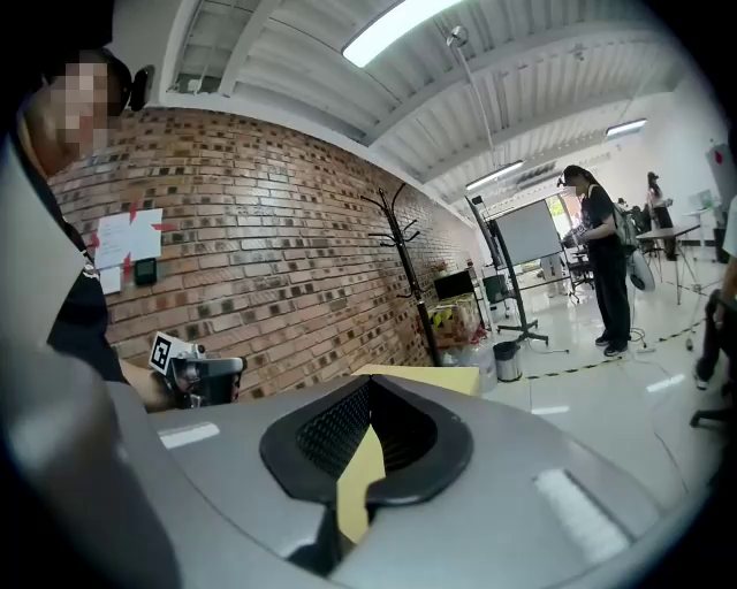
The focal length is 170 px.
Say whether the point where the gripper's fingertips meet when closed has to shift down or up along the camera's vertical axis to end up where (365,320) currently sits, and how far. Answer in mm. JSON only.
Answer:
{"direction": "down", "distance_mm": 124}

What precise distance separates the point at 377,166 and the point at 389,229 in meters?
0.851

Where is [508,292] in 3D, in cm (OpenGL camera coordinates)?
(159.7, -2.0, -179.3)

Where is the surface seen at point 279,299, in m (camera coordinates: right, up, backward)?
(-0.415, -0.037, -0.705)

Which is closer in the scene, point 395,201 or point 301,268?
point 301,268

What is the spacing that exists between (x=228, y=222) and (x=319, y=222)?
49.1 cm

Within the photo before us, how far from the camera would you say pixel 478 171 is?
297.6cm

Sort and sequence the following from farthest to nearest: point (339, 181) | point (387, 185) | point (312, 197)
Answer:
point (387, 185) > point (339, 181) > point (312, 197)

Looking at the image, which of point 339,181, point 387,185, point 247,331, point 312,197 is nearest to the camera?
point 247,331

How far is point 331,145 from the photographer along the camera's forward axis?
1212mm

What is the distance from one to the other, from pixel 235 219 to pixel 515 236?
345.5 centimetres

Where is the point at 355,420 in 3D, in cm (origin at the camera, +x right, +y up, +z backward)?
(-1.1, -7.6, -8.9)

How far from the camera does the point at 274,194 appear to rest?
0.781 metres

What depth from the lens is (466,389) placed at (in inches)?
17.98

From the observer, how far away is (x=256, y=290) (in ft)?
2.102

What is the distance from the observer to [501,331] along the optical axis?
2.176m

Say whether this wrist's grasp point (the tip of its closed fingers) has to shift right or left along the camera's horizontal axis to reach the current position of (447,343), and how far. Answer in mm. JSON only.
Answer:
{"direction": "right", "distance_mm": 590}

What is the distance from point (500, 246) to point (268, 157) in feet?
7.506

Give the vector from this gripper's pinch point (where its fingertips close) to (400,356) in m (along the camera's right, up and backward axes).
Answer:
(0.189, -0.411, -1.091)

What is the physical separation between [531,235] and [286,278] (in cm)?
336.8

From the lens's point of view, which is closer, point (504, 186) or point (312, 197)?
point (312, 197)

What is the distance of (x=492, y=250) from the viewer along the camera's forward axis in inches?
52.59

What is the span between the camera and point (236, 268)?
0.598 metres

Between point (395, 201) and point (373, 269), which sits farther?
point (395, 201)

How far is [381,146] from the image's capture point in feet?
6.259

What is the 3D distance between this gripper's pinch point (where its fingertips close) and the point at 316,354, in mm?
752

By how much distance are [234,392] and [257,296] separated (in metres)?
0.479
